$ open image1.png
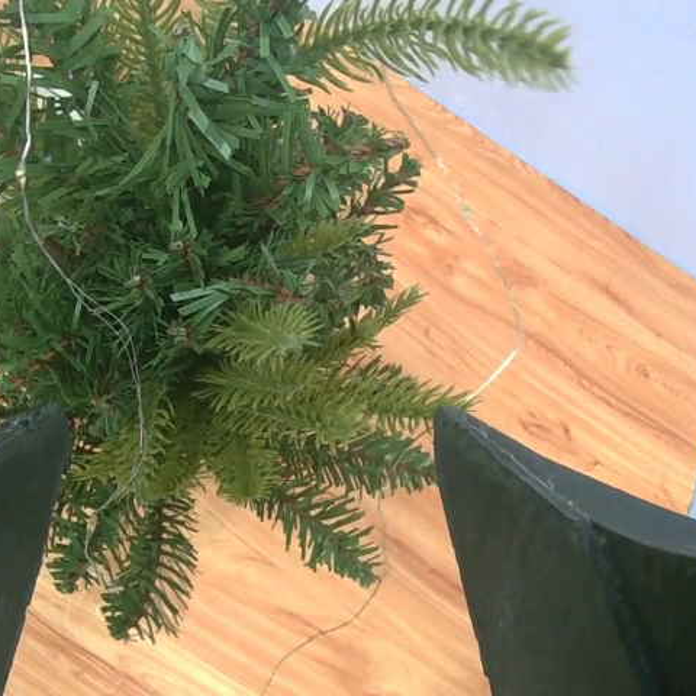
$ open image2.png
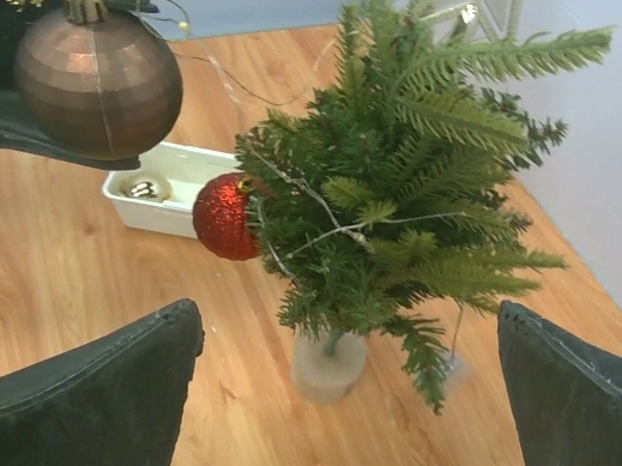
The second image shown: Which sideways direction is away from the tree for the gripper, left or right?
left
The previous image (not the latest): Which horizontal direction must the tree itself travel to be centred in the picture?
right
